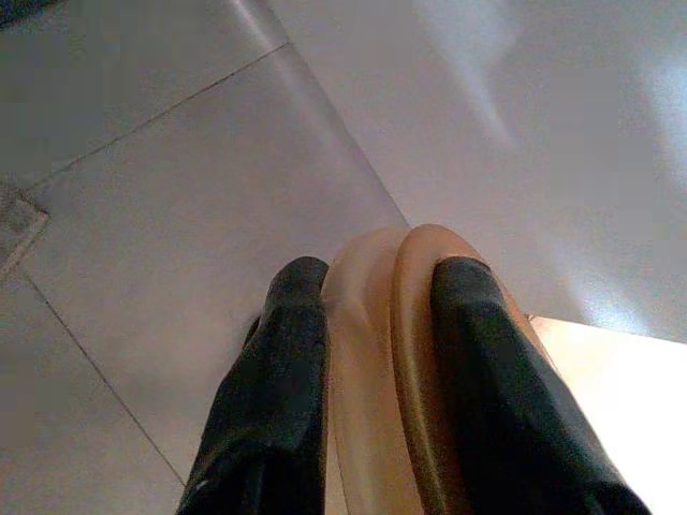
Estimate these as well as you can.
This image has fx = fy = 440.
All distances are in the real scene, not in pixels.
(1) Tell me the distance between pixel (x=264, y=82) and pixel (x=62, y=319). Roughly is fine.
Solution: About 19 in
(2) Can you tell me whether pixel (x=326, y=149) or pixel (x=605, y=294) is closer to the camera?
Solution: Pixel (x=605, y=294)
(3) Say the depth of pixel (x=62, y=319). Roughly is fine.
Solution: About 25 in
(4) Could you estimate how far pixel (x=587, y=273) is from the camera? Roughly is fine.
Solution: About 16 in
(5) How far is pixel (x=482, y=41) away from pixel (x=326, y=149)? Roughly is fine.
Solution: About 16 in
